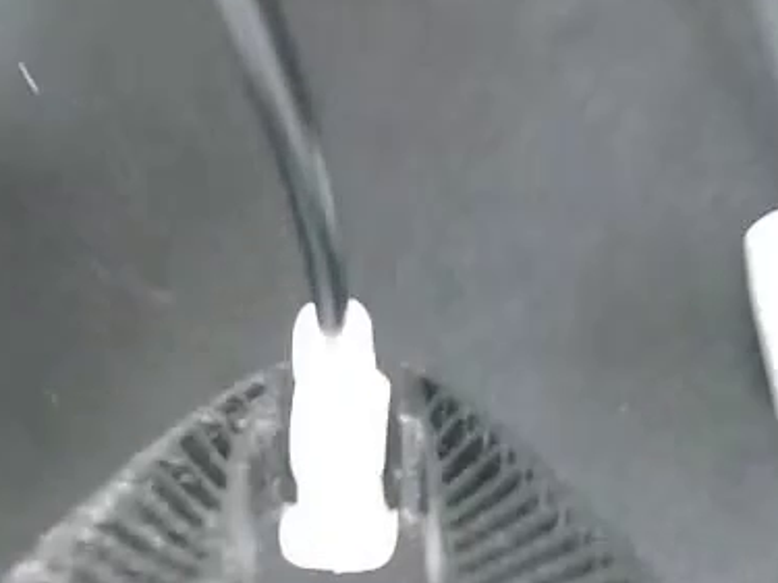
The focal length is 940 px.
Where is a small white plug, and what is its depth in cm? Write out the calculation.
Location: (341, 530)
Edge pixels: (289, 436), (386, 436)
Apparent span = 386 − 289 = 97 px
Actual span ≈ 1.3 cm
Distance = focal length × actual span / apparent span = 940 × 1.3 / 97 = 12.6 cm
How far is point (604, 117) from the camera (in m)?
0.186
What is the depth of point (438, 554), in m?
0.096
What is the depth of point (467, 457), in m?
0.113
